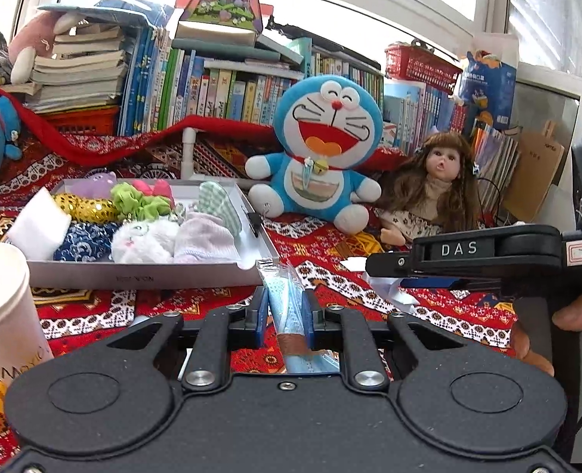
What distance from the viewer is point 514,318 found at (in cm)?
32.1

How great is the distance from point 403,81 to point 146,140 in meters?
0.635

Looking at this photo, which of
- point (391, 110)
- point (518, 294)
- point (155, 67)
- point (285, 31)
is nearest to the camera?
point (518, 294)

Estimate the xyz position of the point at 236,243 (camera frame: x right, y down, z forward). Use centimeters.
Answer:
(-6.9, 0.9, 36.6)

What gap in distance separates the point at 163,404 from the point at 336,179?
432 millimetres

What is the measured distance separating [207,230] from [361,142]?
0.886 feet

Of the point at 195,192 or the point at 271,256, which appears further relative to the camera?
the point at 195,192

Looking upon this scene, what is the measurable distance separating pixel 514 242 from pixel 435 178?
41.9 centimetres

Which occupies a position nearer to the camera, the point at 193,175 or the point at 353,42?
the point at 193,175

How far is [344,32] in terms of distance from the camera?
0.654m

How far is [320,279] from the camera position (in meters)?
0.337

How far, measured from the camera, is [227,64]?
0.472m

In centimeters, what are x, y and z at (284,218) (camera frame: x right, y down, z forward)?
(-1.0, -2.9, 46.8)

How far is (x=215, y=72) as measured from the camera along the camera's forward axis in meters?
0.484

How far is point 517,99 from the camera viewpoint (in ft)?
2.031

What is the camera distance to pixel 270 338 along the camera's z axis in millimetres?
245

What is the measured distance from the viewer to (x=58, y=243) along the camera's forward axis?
0.756 ft

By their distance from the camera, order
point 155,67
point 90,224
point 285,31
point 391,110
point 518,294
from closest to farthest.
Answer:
point 518,294 < point 90,224 < point 155,67 < point 285,31 < point 391,110

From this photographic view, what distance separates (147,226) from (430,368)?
0.295 meters

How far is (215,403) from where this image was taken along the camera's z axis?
0.171 ft

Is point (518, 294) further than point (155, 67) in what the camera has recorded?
No

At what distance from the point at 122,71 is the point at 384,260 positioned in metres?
0.505

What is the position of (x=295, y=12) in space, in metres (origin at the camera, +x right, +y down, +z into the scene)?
(0.015, -0.596, 0.600)
